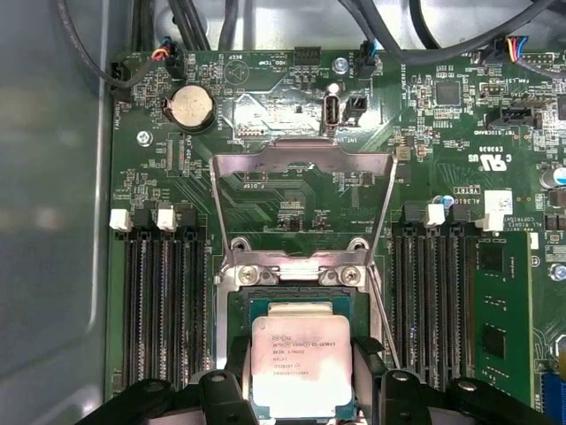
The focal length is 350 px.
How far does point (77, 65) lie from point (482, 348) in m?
0.209

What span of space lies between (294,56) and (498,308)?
143mm

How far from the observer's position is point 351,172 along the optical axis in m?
0.167

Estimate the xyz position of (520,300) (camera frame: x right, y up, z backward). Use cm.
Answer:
(9.0, -3.2, -13.1)

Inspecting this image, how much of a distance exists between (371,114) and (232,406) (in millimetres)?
137

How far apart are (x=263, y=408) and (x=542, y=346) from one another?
13.1 cm

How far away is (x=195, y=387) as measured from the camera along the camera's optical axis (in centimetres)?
11.0

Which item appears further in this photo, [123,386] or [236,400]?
[123,386]

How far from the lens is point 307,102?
169mm

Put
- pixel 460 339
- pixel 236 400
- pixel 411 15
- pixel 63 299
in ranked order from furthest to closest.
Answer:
pixel 411 15 → pixel 460 339 → pixel 63 299 → pixel 236 400

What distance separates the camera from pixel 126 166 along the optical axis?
0.554 feet

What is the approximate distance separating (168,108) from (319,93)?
0.236 feet

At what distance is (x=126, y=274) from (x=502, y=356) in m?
0.164

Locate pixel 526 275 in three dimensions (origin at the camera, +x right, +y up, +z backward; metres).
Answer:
(0.091, -0.022, -0.129)

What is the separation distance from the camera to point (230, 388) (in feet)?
0.336

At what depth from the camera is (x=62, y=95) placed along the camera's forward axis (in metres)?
0.136

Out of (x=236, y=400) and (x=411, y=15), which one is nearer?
(x=236, y=400)

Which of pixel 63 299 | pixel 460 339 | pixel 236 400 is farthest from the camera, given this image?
pixel 460 339

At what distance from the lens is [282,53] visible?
0.171 metres

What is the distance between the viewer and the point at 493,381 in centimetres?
14.3

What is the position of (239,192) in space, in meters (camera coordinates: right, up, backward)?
(-0.020, 0.011, -0.167)

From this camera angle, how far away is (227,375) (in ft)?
0.365
